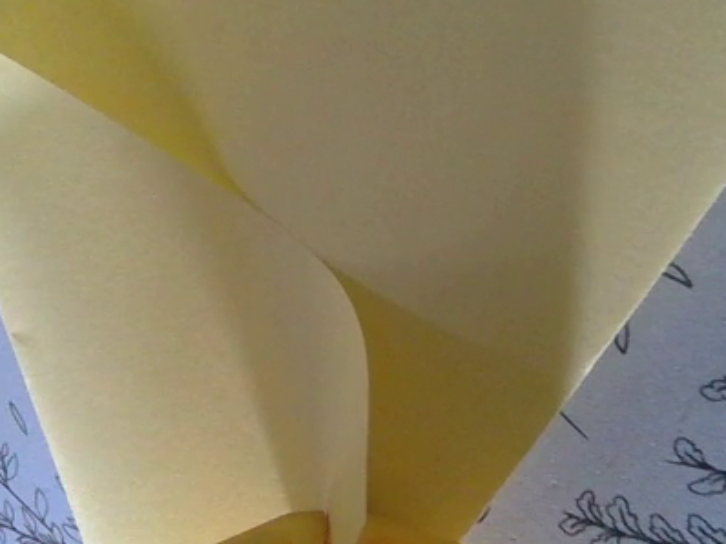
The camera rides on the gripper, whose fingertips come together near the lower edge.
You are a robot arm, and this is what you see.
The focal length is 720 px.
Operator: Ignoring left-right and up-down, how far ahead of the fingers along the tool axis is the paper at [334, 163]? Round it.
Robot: 1 cm.
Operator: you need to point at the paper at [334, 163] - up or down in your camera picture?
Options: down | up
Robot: up
